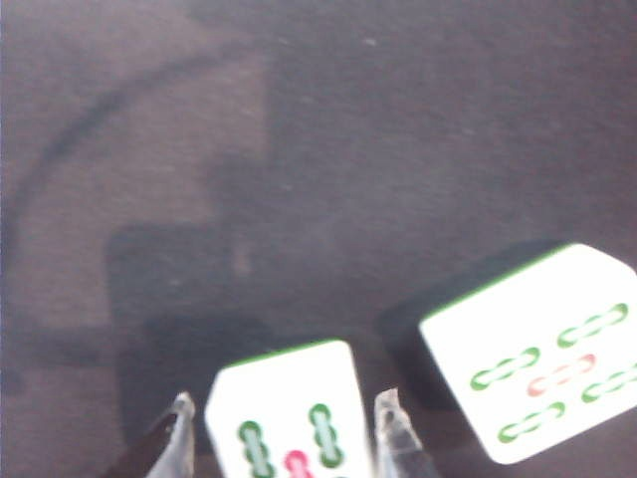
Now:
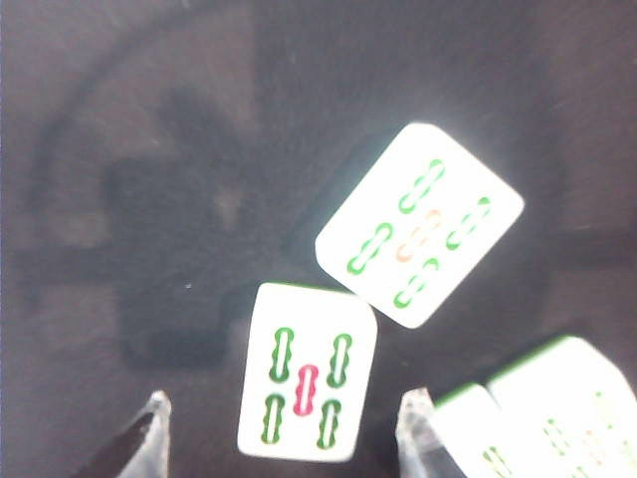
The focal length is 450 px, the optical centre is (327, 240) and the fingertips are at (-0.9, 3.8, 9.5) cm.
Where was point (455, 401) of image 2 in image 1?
out of view
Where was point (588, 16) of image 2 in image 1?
out of view
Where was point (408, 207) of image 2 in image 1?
[567, 341]
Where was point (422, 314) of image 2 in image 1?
[518, 455]
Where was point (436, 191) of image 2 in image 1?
[604, 336]
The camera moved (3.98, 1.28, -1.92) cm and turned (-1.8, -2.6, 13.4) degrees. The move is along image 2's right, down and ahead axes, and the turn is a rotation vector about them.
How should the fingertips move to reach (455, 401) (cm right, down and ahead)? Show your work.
Same point in image 1: out of view, so can't triangulate
Depth by eye ≈ 14.7 cm
Right of the camera = (x - centre x) × depth / focal length = (455 - 327) × 14.7 / 450 = 4.2 cm
Down from the camera = (y - centre y) × depth / focal length = (401 - 240) × 14.7 / 450 = 5.3 cm
From the fingertips = (right, down, depth) - fingertips = (4.2, 5.3, 14.7) - (-0.9, 3.8, 9.5) = (5.1, 1.5, 5.2) cm
Would closing now pinch that exact spot? no
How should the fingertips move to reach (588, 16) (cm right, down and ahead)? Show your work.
Same point in image 1: out of view, so can't triangulate
Depth by eye ≈ 12.8 cm
Right of the camera = (x - centre x) × depth / focal length = (588 - 327) × 12.8 / 450 = 7.4 cm
Down from the camera = (y - centre y) × depth / focal length = (16 - 240) × 12.8 / 450 = -6.4 cm
From the fingertips = (right, down, depth) - fingertips = (7.4, -6.4, 12.8) - (-0.9, 3.8, 9.5) = (8.3, -10.2, 3.3) cm
Would closing now pinch that exact spot? no
